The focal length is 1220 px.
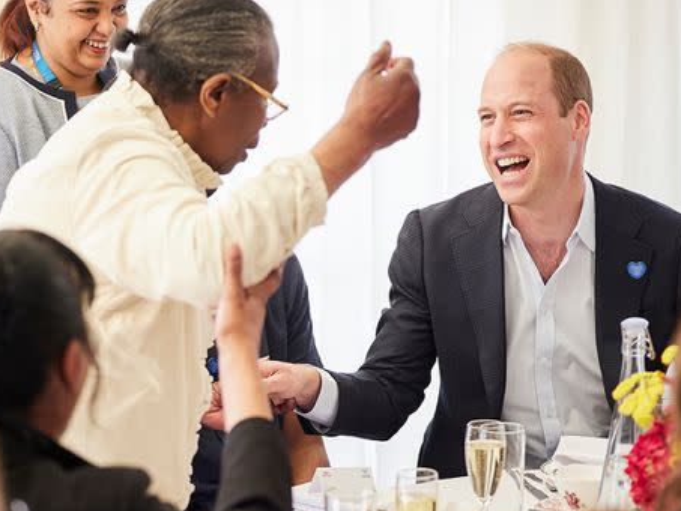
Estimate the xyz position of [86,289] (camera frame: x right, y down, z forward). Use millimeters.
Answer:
(-239, 32, 1147)

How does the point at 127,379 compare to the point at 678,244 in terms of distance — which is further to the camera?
the point at 678,244

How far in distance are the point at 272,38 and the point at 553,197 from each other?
49.9 inches

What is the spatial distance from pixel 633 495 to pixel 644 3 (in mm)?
2814

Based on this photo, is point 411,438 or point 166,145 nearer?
point 166,145

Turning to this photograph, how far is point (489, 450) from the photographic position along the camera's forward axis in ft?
5.73

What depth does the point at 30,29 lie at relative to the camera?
2.93 meters

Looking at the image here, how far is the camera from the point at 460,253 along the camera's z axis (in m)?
2.64

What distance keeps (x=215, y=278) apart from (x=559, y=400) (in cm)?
139

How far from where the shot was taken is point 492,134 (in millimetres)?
2623

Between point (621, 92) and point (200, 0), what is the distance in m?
2.74

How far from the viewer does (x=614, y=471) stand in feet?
5.74

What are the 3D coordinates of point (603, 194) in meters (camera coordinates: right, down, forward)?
(0.57, -0.13, 2.65)

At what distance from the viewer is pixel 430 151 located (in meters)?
3.82

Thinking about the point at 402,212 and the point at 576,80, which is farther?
the point at 402,212

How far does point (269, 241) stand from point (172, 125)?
291mm

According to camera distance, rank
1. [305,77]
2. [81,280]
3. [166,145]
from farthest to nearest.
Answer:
1. [305,77]
2. [166,145]
3. [81,280]

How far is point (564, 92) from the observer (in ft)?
8.67

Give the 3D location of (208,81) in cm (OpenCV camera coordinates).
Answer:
(-16, -21, 145)

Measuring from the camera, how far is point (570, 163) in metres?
2.63

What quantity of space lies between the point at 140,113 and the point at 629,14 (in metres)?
2.82

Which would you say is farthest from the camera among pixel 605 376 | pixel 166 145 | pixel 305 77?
pixel 305 77

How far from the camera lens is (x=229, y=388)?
125 centimetres
